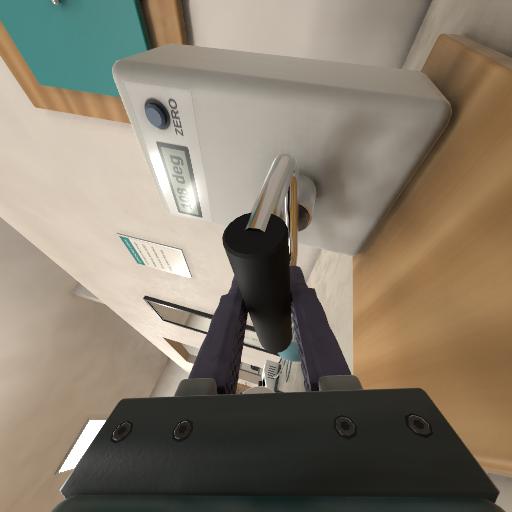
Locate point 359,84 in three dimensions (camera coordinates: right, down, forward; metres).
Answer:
(0.074, -0.122, 0.152)

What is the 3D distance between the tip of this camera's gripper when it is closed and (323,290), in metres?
0.377

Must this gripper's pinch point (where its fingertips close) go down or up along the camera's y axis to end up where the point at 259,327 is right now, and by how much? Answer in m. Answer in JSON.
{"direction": "down", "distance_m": 0.028}

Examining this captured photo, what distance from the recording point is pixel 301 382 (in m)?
0.504

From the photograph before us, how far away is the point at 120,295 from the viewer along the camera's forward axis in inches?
65.39

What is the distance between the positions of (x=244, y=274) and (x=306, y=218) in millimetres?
106

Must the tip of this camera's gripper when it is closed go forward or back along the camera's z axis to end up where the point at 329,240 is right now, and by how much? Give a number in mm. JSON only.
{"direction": "forward", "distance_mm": 76}

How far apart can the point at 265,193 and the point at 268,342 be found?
0.341 ft

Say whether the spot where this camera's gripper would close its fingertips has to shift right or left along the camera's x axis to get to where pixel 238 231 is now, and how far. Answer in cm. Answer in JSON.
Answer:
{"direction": "left", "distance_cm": 1.7}

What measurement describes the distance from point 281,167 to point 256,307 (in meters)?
0.076

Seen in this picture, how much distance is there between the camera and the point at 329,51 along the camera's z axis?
34.0 cm

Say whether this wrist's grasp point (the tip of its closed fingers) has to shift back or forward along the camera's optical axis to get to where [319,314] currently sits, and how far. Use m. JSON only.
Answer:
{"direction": "back", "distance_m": 0.066}

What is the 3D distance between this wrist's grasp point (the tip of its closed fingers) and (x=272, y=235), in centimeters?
8.5

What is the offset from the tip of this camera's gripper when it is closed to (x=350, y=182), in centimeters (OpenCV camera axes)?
(7.2, -8.1, 1.8)

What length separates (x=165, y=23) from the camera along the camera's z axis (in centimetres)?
35.2

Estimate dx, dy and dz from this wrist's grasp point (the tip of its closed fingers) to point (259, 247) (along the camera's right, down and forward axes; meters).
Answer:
(-0.008, -0.020, -0.085)

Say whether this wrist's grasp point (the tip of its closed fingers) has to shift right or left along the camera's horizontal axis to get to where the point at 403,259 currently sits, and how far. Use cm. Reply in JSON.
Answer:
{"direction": "right", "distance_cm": 10.1}

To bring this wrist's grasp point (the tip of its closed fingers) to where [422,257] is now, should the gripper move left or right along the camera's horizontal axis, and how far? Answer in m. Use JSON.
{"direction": "right", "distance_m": 0.099}

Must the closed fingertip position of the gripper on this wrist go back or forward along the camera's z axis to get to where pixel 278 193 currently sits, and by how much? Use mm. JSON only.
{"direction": "back", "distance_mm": 63}

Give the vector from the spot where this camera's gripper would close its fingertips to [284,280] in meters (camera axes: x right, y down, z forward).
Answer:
(0.004, -0.005, -0.066)
